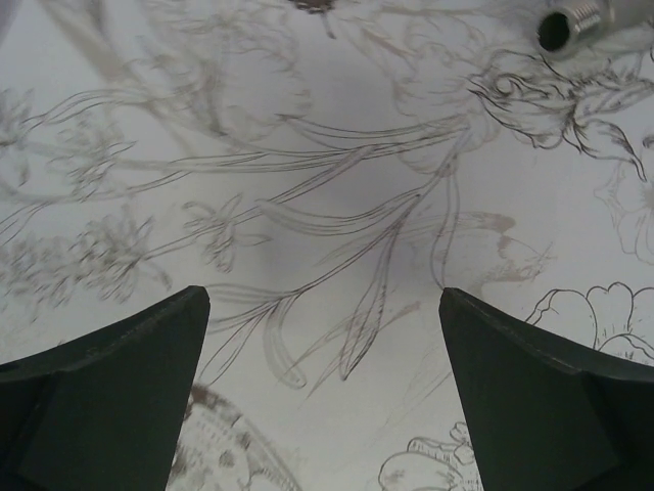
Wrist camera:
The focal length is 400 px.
> Which is farther from the spot the photo was taken from, pixel (591, 425) or pixel (201, 413)?
pixel (201, 413)
> Is the camera more than 50 cm away from pixel (488, 162)?
nope
> Can you tell how far pixel (464, 189) is from the camera?
about 19.1 cm
